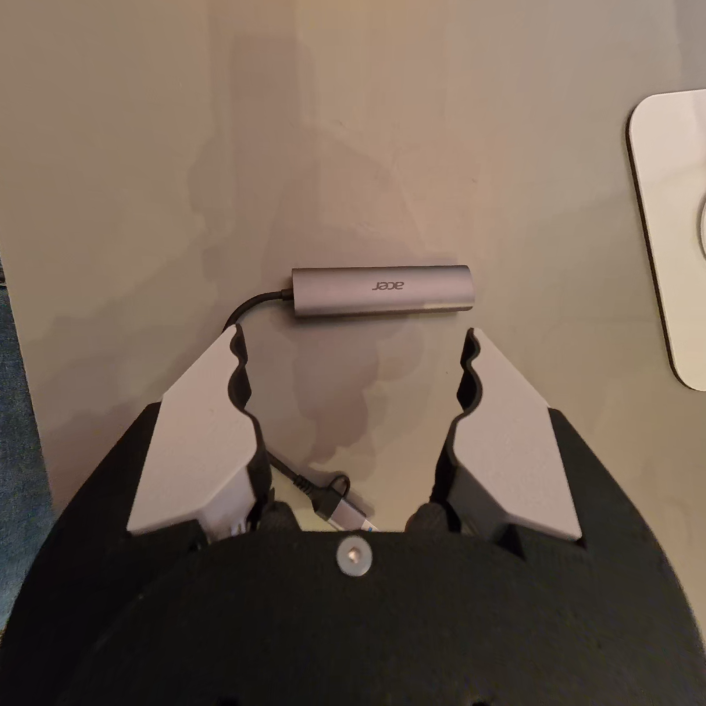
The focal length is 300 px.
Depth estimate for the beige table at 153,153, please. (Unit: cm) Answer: 16.6 cm.
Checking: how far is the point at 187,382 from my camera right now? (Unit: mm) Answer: 93 mm.
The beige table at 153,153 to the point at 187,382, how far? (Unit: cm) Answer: 15.3 cm.
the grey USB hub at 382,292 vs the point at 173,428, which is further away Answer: The grey USB hub at 382,292.
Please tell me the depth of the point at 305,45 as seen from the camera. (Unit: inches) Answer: 7.1 in.
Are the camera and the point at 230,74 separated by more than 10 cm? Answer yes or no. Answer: Yes.
